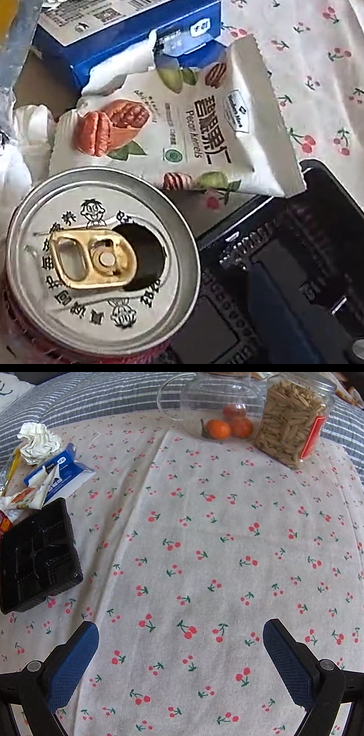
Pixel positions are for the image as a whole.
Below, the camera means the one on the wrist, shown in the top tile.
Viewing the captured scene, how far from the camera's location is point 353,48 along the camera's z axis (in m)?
0.278

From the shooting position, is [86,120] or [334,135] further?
[334,135]

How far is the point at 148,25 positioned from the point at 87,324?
0.482 ft

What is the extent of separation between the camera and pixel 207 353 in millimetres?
164

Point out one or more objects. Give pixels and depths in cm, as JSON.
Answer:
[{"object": "glossy white pecan-kernel pouch", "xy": [186, 120], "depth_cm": 18.8}, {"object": "red aluminium drink can", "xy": [100, 273], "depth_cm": 9.5}, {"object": "blue cardboard box", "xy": [126, 22], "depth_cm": 19.2}, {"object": "ridged black plastic tray", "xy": [347, 237], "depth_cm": 18.2}]

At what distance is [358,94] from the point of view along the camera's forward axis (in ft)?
0.846

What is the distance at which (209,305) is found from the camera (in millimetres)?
175

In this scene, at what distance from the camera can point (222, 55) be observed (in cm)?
19.4

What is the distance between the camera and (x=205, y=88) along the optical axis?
196 mm

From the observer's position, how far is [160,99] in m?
0.192

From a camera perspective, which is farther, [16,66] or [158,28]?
[158,28]

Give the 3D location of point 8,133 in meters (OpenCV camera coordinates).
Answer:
(-0.057, -0.016, 0.131)

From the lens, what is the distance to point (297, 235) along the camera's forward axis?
7.43 inches

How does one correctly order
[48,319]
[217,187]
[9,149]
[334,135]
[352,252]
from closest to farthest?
[48,319] < [9,149] < [217,187] < [352,252] < [334,135]

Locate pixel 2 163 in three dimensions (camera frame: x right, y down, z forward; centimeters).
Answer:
(-5.6, -0.5, 12.5)

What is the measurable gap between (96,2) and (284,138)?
0.396 ft
